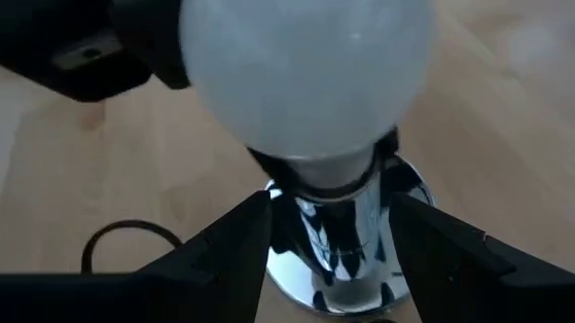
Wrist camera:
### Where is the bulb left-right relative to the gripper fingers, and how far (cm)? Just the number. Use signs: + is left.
0.9

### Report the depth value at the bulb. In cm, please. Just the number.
6.5

